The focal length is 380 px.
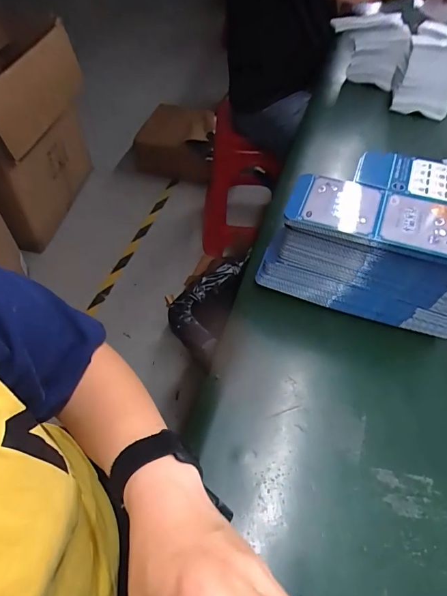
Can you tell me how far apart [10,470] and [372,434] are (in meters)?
0.33

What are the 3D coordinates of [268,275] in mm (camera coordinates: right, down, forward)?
(56, -23, 481)

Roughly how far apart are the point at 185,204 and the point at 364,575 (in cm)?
151.9

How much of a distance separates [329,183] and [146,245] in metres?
1.15

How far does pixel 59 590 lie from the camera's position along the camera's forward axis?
24.7 cm

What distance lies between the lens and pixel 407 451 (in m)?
0.37

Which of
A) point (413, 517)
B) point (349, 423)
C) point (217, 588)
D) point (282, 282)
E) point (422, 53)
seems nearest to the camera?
point (217, 588)

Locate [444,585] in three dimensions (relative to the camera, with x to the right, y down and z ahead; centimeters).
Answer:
(18.8, 24.6, 29.5)

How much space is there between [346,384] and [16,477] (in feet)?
1.09

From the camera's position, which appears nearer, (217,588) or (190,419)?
(217,588)

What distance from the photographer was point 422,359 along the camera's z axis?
1.433ft

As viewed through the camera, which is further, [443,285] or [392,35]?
[392,35]

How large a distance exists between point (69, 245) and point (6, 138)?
1.219 ft

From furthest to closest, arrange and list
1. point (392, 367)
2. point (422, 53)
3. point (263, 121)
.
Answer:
1. point (263, 121)
2. point (422, 53)
3. point (392, 367)

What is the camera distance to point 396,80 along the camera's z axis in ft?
2.53

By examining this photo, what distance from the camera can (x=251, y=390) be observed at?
415 millimetres

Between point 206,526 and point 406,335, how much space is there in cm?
35.1

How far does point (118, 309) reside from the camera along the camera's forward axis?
147.7 cm

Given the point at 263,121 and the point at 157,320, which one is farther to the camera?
the point at 157,320

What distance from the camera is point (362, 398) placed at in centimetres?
40.5

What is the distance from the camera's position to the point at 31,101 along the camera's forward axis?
1.22 metres

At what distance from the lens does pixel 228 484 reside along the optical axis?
1.138 ft

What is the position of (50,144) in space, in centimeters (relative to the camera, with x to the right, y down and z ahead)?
(-61.1, -52.6, 143.4)
